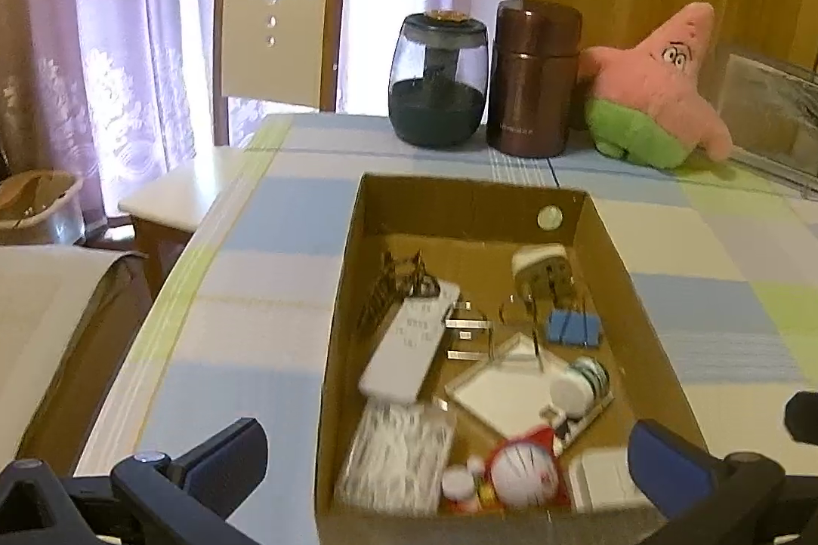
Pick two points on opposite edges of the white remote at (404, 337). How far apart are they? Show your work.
Physical size ≈ 4.0 cm
Edges: (386, 330), (436, 351)
Size in pixels = √((436 − 386)² + (351 − 330)²) = 54 px
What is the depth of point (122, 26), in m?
1.348
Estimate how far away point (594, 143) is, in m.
0.757
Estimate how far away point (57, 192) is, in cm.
155.3
